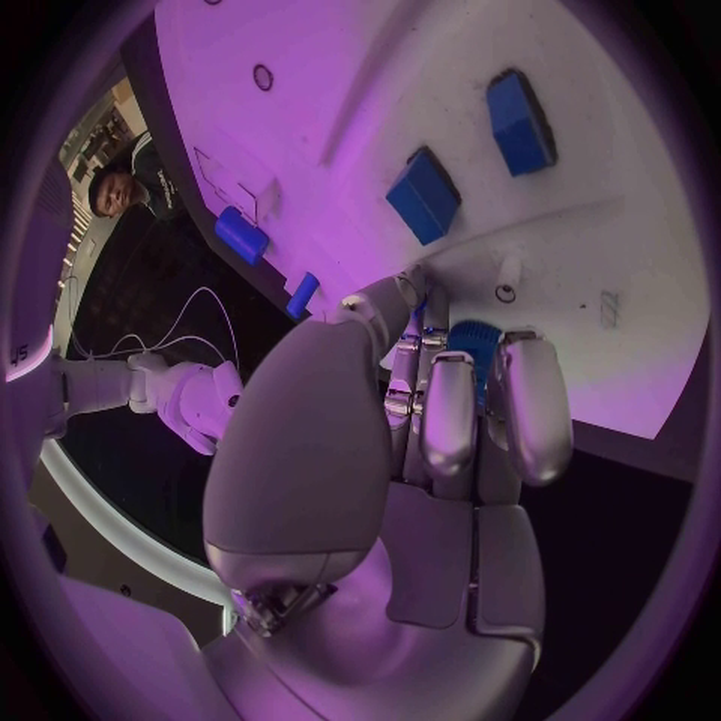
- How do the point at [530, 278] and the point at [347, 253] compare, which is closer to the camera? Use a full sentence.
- Looking at the point at [530, 278] and the point at [347, 253], what sits nearer the lens is the point at [530, 278].
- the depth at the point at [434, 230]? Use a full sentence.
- The depth of the point at [434, 230] is 6 centimetres.
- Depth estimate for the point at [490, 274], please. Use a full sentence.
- The distance from the camera to the point at [490, 274] comes out to 9 centimetres.
